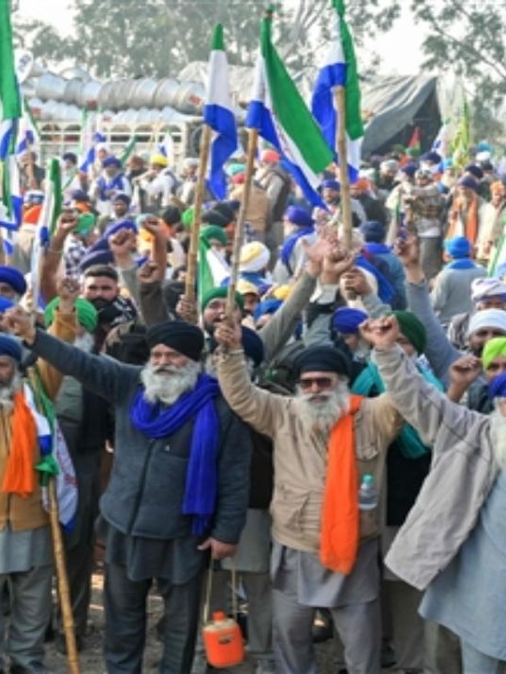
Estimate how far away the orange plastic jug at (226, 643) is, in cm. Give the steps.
Endpoints: (220, 610), (220, 668)
Actual span ~ 24.9 cm
Apparent span = 668 - 610 = 58 px
Focal length ~ 1490 px
Depth = focal length * actual span / apparent span = 1490 * 24.9 / 58 = 639.7 cm
